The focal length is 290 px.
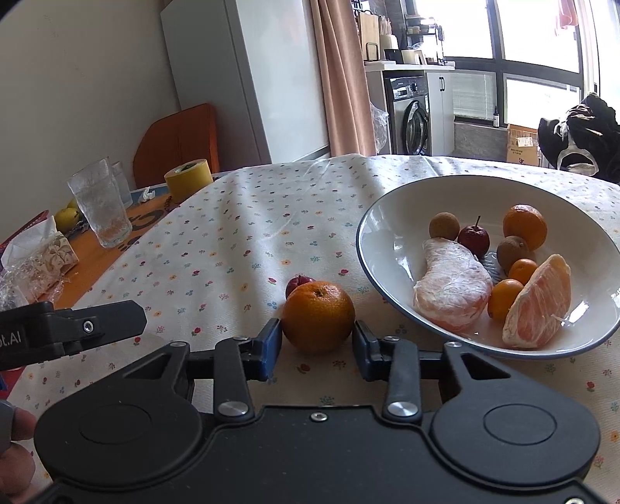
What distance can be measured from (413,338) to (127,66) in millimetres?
1378

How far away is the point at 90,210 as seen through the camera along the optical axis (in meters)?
0.313

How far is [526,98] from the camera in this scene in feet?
5.726

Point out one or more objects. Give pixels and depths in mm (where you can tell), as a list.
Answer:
- white bowl (391, 217): 222 mm
- flowered tablecloth (240, 232): 281 mm
- small dark red fruit (298, 282)
- orange (318, 316): 126 mm

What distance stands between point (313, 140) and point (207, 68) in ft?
1.673

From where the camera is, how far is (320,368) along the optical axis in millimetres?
154

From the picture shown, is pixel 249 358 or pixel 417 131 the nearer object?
pixel 249 358

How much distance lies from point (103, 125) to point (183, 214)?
96.7cm

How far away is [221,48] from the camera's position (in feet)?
2.469

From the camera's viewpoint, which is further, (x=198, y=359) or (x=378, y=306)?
(x=378, y=306)

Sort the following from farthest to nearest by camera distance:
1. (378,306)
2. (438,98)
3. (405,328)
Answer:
1. (438,98)
2. (378,306)
3. (405,328)

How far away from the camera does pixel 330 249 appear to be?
249 millimetres

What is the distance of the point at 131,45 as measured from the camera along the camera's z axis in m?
0.780

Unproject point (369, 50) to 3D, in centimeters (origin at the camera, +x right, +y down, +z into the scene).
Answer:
(28.5, -115.7, 131.2)

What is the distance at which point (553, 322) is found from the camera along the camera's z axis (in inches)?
4.56

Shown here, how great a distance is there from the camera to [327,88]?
1.002 metres

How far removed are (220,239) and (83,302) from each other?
176 millimetres

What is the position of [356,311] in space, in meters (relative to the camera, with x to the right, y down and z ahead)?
(0.025, 0.036, 0.185)
